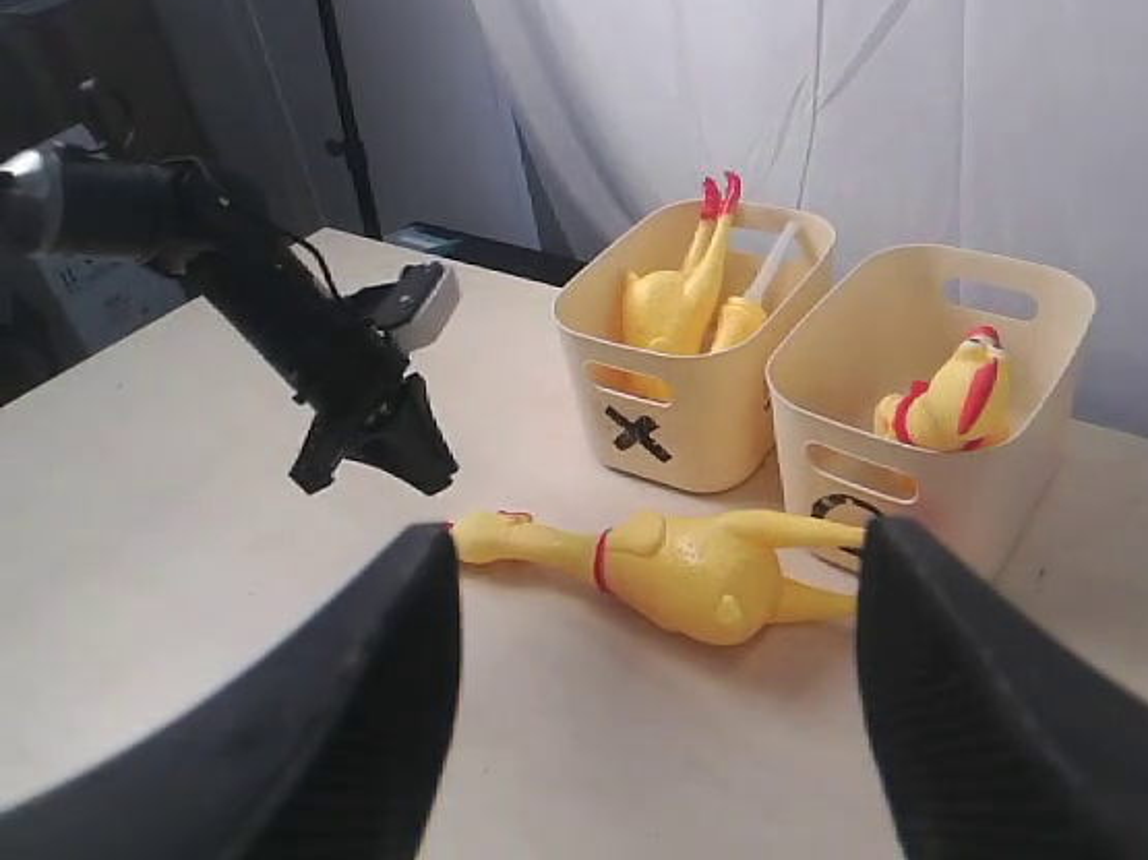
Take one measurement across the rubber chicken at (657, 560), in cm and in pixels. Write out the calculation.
Physical size ≈ 7.0 cm
Edges: (657, 515), (657, 625)
Size in the image = 625 - 515 = 110 px
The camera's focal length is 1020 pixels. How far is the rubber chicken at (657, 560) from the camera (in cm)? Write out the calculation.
Distance from the camera = focal length × physical size / size in the image = 1020 × 7.0 / 110 = 64.9 cm
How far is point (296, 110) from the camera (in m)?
1.916
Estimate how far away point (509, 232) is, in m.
1.597
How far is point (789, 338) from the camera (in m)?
0.736
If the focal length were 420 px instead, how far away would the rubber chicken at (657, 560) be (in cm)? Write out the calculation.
Distance from the camera = focal length × physical size / size in the image = 420 × 7.0 / 110 = 26.7 cm
